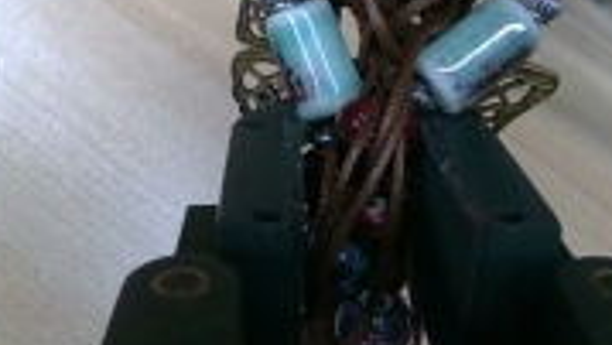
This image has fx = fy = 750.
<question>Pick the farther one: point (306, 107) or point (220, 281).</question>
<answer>Point (306, 107)</answer>
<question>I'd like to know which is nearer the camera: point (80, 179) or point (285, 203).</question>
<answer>Point (285, 203)</answer>
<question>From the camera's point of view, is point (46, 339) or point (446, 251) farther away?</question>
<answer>Point (46, 339)</answer>
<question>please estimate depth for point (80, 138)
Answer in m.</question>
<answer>0.172m</answer>
